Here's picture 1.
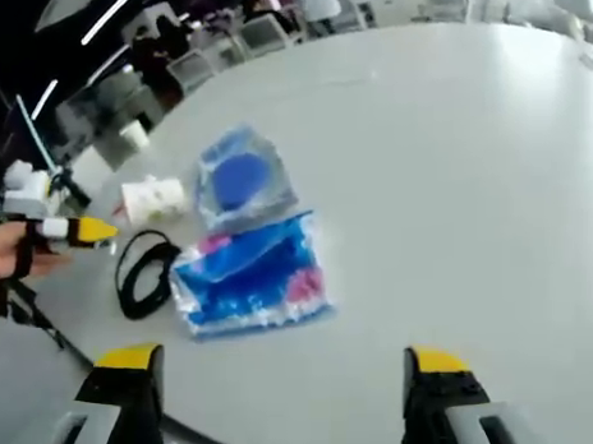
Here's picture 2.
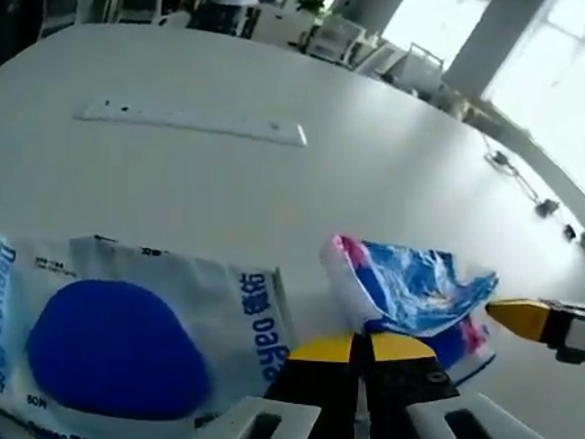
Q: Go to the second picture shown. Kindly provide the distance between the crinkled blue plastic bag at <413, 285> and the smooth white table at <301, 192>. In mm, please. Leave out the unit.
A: 152
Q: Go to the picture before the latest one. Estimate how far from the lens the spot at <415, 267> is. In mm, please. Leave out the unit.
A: 197
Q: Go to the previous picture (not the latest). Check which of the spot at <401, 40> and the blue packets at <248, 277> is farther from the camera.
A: spot at <401, 40>
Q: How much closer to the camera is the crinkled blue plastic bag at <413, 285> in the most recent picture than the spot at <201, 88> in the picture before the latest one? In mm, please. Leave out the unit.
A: 863
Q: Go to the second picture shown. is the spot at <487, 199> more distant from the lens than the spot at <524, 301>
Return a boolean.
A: true
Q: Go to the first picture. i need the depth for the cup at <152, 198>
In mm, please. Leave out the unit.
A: 316
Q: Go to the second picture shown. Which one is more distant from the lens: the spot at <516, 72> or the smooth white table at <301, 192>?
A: spot at <516, 72>
